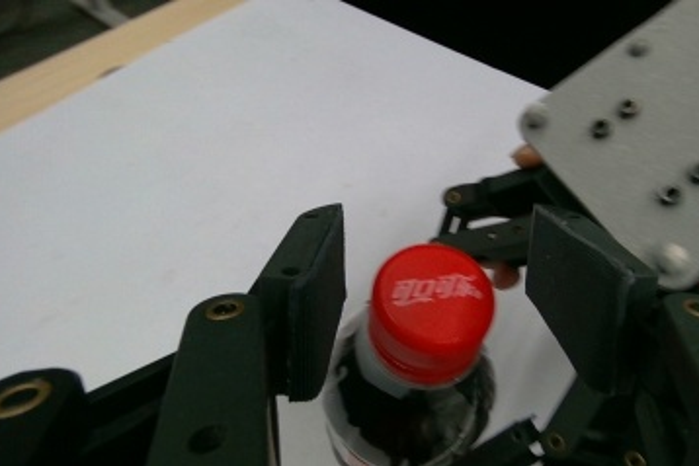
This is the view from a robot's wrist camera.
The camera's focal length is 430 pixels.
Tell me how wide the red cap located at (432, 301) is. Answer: 3.1 centimetres
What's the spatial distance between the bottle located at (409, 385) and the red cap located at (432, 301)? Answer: 2.8 centimetres
